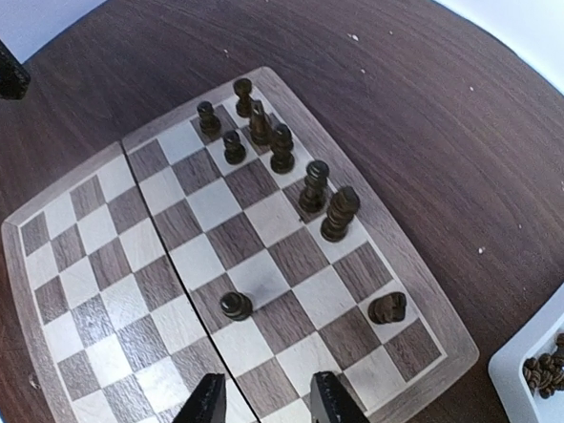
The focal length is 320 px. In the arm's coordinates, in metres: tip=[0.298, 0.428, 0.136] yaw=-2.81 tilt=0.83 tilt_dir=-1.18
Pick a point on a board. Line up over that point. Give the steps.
Board: at (168, 227)
Going straight down, the gripper lands at: (280, 369)
Offset right in the picture ≈ -0.074 m
Offset up in the picture ≈ 0.093 m
Picture right, in the arm's axes = (cos(yaw), sin(yaw)) = (cos(-2.81), sin(-2.81)) = (-0.946, -0.326)
Picture up, in the arm's axes = (-sin(yaw), cos(yaw)) = (0.326, -0.946)
Move = offset right × picture right + offset up × picture up = -0.074 × (-0.946, -0.326) + 0.093 × (0.326, -0.946) = (0.100, -0.064) m
New position = tip + move = (0.298, 0.428) + (0.100, -0.064) = (0.398, 0.364) m
Distance to move = √(0.100² + (-0.064)²) = 0.119 m
Lined up to begin with (within 0.02 m)? 0.119 ≥ 0.02, so no
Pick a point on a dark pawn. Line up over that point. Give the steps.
Dark pawn: at (344, 205)
Going straight down, the gripper lands at: (280, 369)
Offset right in the picture ≈ 0.038 m
Offset up in the picture ≈ 0.082 m
Picture right, in the arm's axes = (cos(yaw), sin(yaw)) = (cos(-2.81), sin(-2.81)) = (-0.946, -0.326)
Picture up, in the arm's axes = (-sin(yaw), cos(yaw)) = (0.326, -0.946)
Move = offset right × picture right + offset up × picture up = 0.038 × (-0.946, -0.326) + 0.082 × (0.326, -0.946) = (-0.009, -0.090) m
New position = tip + move = (0.298, 0.428) + (-0.009, -0.090) = (0.289, 0.338) m
Distance to move = √((-0.009)² + (-0.090)²) = 0.090 m
Lined up to begin with (within 0.02 m)? 0.090 ≥ 0.02, so no
